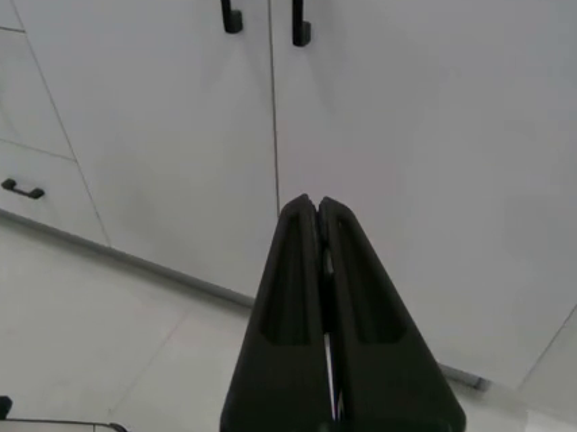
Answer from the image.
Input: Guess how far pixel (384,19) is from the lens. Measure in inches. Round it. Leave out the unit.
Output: 16
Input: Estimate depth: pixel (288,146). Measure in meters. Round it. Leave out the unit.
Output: 0.55
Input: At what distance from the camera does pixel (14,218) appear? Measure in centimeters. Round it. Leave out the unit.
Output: 109
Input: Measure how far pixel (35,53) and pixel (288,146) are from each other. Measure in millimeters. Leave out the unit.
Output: 395
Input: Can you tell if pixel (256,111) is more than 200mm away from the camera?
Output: yes
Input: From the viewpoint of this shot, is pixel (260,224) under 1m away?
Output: yes
